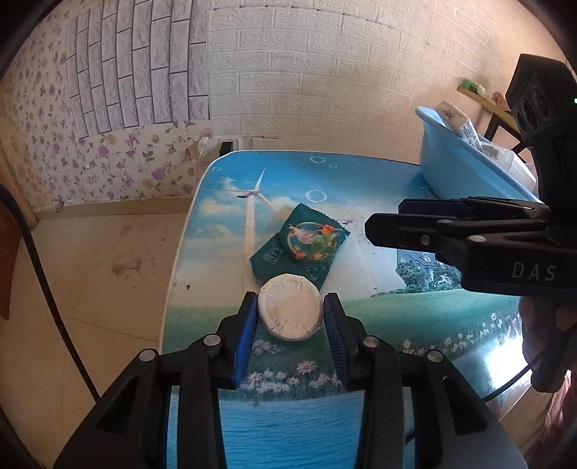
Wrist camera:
depth order the surface at (392, 246) vs the surface at (320, 111) - farther	The surface at (320, 111).
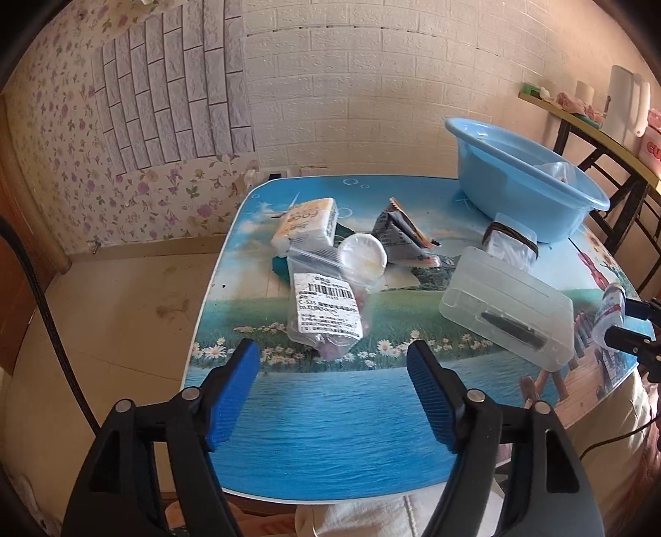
depth order the surface at (131, 232) vs the surface at (403, 312) - farther	The surface at (131, 232).
